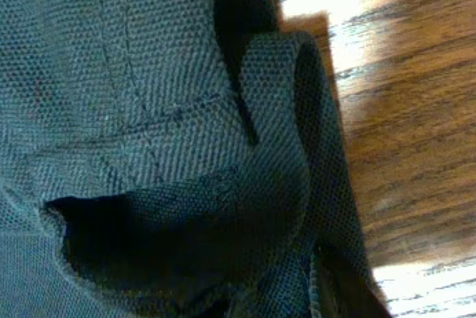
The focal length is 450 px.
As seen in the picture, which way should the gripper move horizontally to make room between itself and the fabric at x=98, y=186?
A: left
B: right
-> B
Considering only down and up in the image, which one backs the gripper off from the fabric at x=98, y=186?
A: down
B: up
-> A
